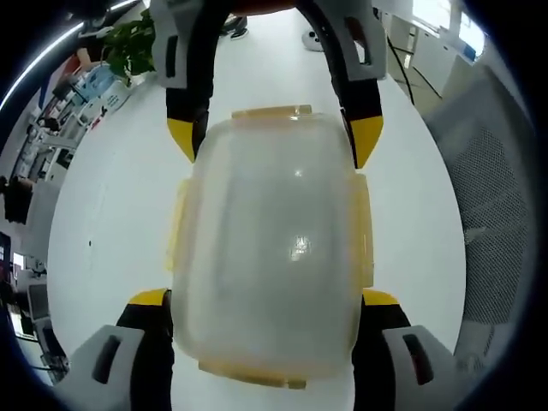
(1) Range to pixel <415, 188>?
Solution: About 15.4 centimeters.
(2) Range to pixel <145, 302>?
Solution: About 7.0 centimeters.
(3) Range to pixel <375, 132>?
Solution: About 9.3 centimeters.
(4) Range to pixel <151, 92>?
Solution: About 36.1 centimeters.
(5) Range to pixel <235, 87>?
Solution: About 26.2 centimeters.
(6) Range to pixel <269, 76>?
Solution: About 26.0 centimeters.
